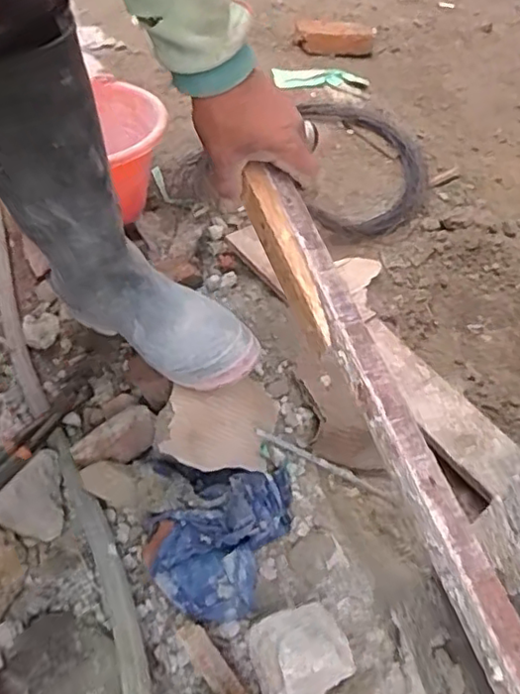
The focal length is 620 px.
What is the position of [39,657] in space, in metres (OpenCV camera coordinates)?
(-0.149, 0.204, 0.444)

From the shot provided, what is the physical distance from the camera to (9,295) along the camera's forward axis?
0.819 m

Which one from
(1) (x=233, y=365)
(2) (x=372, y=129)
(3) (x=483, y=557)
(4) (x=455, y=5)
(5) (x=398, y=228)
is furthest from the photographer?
(4) (x=455, y=5)

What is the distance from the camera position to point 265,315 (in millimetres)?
834

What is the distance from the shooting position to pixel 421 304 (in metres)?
0.929

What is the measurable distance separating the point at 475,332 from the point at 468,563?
2.010 ft

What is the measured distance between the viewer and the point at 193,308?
669 millimetres

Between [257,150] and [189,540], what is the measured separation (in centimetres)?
33.5

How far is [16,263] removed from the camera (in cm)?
86.3

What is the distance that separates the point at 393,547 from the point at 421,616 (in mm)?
234

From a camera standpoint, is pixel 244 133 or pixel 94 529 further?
pixel 94 529

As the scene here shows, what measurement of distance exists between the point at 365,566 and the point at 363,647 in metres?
0.081

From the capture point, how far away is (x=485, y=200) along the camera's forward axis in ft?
3.491

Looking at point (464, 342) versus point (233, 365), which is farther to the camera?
point (464, 342)

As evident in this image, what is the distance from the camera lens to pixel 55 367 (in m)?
0.774

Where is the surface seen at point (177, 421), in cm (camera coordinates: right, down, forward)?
(-8.5, 7.2, 64.7)

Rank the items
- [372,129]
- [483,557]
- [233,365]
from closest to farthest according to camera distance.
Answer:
1. [483,557]
2. [233,365]
3. [372,129]

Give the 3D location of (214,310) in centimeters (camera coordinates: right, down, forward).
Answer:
(-5.0, -4.2, 67.0)

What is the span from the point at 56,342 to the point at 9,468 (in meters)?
0.210

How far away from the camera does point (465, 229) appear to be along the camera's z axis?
3.276ft

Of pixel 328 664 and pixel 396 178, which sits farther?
pixel 396 178

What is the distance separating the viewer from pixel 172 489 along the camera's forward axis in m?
0.583

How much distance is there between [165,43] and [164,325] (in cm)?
30.8
